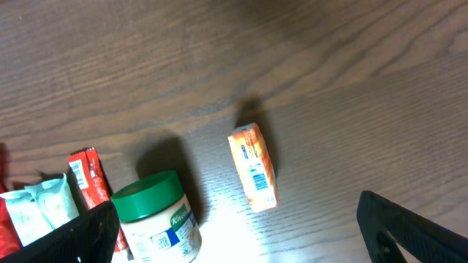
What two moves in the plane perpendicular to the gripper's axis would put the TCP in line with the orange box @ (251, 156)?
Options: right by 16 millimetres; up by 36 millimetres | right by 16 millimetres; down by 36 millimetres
right by 16 millimetres; down by 36 millimetres

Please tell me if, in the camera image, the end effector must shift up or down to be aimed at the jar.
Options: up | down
down

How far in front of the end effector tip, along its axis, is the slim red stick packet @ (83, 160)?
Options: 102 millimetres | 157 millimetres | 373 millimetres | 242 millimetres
157 millimetres

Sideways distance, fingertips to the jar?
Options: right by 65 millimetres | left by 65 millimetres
left by 65 millimetres

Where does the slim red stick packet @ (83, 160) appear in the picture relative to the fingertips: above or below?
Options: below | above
above

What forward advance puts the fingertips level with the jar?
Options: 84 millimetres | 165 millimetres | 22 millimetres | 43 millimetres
84 millimetres

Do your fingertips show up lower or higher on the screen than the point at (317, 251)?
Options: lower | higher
higher

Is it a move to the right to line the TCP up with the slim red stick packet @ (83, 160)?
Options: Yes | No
No

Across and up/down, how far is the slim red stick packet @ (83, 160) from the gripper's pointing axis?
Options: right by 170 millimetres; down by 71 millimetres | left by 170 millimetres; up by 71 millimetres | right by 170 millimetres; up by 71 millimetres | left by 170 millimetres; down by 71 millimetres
left by 170 millimetres; down by 71 millimetres

